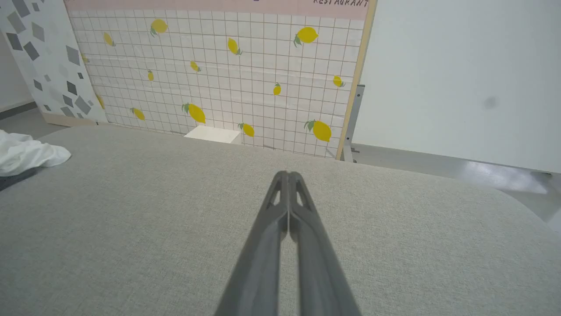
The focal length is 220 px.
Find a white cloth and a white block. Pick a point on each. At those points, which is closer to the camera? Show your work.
White cloth: pixel (41, 154), depth: about 34.9 cm
White block: pixel (205, 133), depth: about 94.0 cm
Compare the depths: 34.9 < 94.0
Closer: white cloth
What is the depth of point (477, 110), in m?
0.853
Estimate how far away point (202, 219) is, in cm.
27.7
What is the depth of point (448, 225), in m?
0.302
